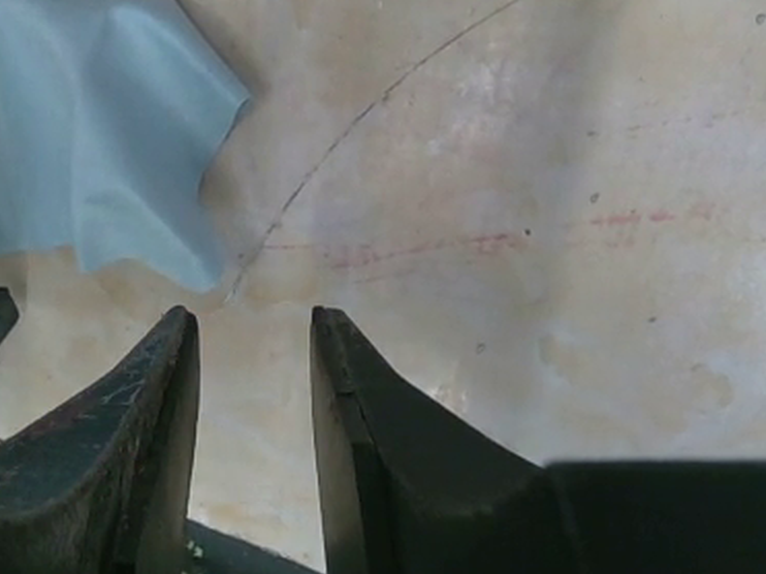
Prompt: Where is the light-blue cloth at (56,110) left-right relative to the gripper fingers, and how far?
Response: 4.9 cm to the left.

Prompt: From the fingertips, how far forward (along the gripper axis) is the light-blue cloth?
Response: 6.3 cm.

